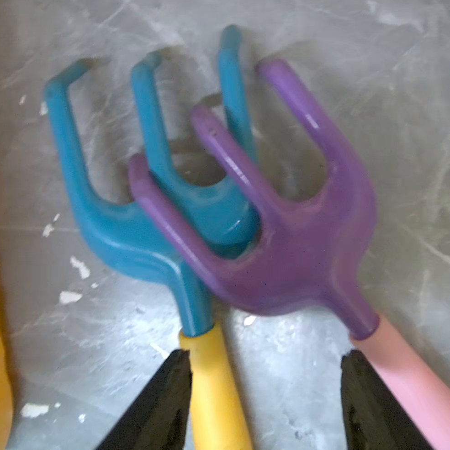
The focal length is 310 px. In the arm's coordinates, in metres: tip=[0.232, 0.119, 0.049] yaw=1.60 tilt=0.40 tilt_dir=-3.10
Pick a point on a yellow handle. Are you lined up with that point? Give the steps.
Yellow handle: pixel (222, 442)
Spot straight below the gripper: (260, 303)
Error right in the image ≈ -0.015 m
Error up in the image ≈ -0.044 m
Image right, in the arm's axes = (cos(yaw), sin(yaw)) = (cos(1.60), sin(1.60)) = (-0.029, 1.000)
Image up, in the arm's axes = (-sin(yaw), cos(yaw)) = (-1.000, -0.029)
Move = error right * image right + error up * image up = -0.015 * (-0.029, 1.000) + (-0.044) * (-1.000, -0.029) = (0.044, -0.014) m
Goal = tip + move = (0.232, 0.119) + (0.044, -0.014) = (0.276, 0.105) m
Distance to move = sqrt(0.044^2 + (-0.014)^2) = 0.046 m
Lined up (within 0.02 m)? 0.046 >= 0.02, so no
